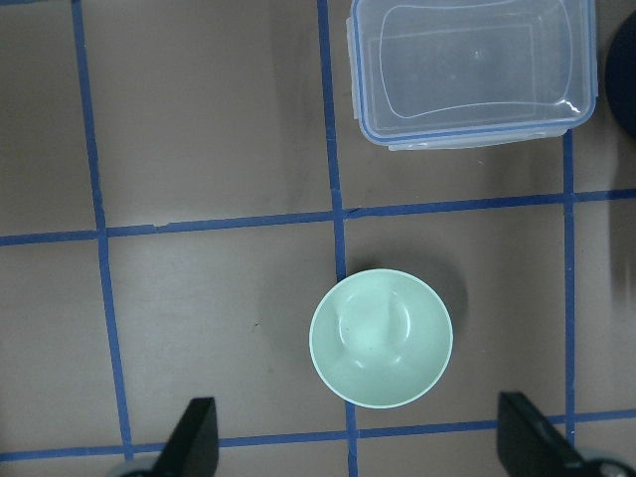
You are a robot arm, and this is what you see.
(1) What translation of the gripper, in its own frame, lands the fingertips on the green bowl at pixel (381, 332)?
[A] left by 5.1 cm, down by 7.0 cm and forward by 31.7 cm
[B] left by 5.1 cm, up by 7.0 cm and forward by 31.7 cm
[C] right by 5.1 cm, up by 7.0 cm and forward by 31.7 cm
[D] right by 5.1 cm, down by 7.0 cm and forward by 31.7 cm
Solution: [D] right by 5.1 cm, down by 7.0 cm and forward by 31.7 cm
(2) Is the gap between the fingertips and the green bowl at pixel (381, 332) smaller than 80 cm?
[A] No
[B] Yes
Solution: [B] Yes
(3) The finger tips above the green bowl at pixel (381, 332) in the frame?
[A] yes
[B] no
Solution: [B] no
